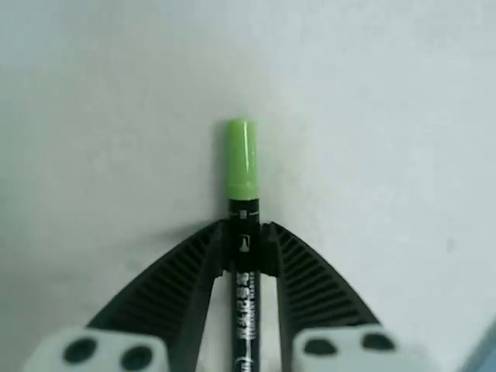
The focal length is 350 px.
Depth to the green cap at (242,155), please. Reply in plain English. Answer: Seen from the camera, the green cap at (242,155) lies at a depth of 4.9 inches.
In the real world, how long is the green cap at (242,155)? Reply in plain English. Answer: The true length of the green cap at (242,155), not its pixel size, is 1.1 inches.
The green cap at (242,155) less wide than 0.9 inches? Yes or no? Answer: yes
